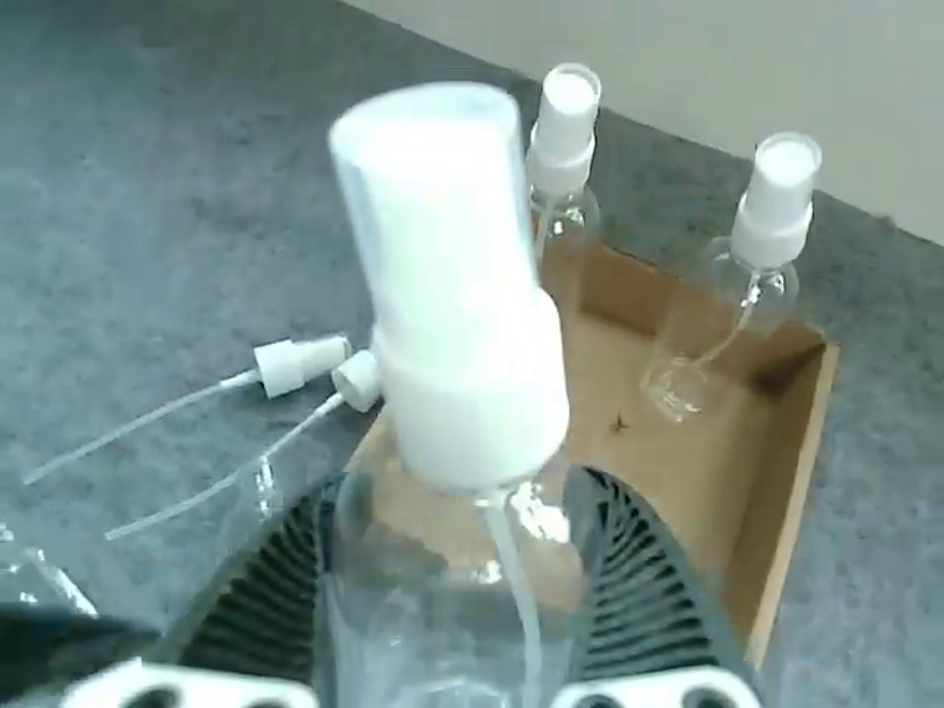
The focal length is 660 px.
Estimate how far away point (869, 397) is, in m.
0.32
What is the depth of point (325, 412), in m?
0.29
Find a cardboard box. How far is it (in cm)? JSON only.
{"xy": [726, 475], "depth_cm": 29.1}
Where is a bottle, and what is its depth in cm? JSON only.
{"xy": [735, 294], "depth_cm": 23.6}
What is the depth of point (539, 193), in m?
0.23
